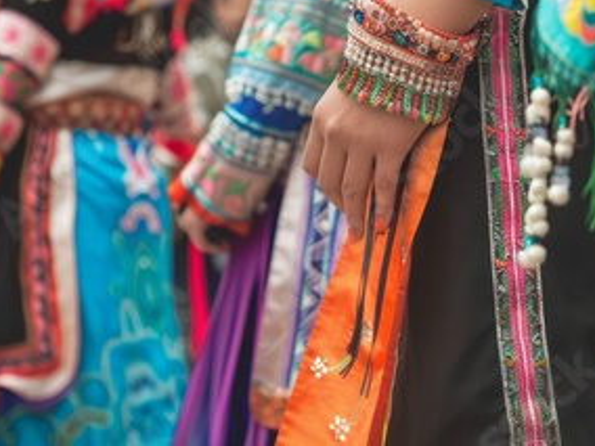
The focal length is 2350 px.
Guess how far the bracelet at (403, 61) is from the lens. Answer in metres.
Answer: Estimated at 2.0m.
The beaded tassel at (537, 179) is how far from the camera? Answer in metres.
Answer: The camera is 1.8m from the beaded tassel at (537, 179).
Tell me if the bracelet at (403, 61) would slide into a 0.17m opening without touching the sides.
Answer: Yes.
